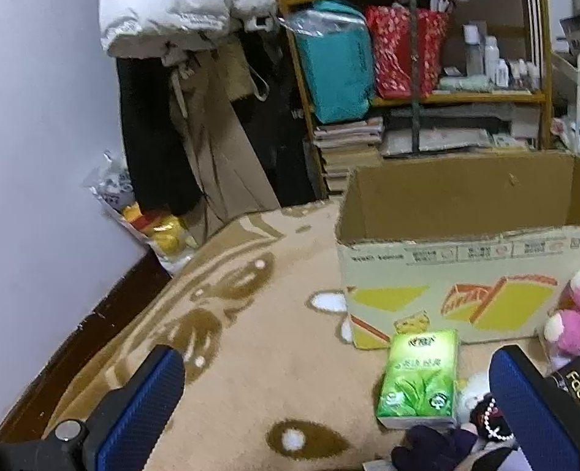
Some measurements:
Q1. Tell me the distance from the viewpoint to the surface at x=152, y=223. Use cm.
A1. 109.8

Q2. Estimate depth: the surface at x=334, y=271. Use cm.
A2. 41.5

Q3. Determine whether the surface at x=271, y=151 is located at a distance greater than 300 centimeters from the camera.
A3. No.

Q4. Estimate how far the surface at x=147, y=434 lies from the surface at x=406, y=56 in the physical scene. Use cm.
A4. 99.3

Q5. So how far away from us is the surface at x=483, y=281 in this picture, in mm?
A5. 248

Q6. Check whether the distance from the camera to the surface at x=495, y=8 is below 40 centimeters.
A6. No.

